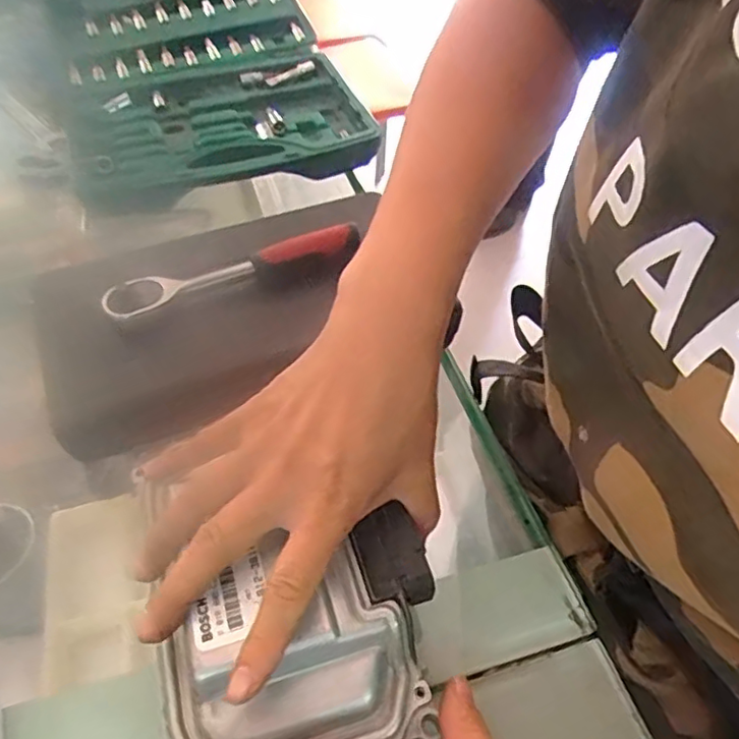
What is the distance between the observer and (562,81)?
0.970 feet

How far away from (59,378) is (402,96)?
1.68 meters

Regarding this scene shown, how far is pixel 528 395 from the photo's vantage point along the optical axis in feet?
1.23

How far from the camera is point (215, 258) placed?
377 millimetres

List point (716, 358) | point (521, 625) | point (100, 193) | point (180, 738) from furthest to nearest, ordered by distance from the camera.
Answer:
point (100, 193)
point (521, 625)
point (180, 738)
point (716, 358)

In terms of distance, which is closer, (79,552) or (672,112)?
(672,112)

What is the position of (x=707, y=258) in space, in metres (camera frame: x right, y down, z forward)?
(0.091, -0.030, 0.171)

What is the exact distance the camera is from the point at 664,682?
10.65 inches

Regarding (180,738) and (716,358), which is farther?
(180,738)

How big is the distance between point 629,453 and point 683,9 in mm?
138

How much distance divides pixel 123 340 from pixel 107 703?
186mm

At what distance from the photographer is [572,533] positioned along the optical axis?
316 millimetres

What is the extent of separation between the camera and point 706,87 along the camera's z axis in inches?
6.53

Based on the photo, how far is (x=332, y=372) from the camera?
0.840ft

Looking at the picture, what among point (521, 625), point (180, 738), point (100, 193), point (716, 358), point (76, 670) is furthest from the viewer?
point (100, 193)

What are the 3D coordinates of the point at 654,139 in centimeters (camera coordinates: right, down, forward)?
(8.2, -6.6, 18.4)

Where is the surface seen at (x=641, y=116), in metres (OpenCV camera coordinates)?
(0.084, -0.078, 0.198)

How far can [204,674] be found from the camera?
236mm

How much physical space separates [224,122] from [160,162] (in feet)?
0.26

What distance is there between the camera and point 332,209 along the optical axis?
0.42 meters

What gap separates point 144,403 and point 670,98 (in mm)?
313

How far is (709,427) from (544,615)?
16.2 centimetres

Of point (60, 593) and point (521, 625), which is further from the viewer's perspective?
point (60, 593)
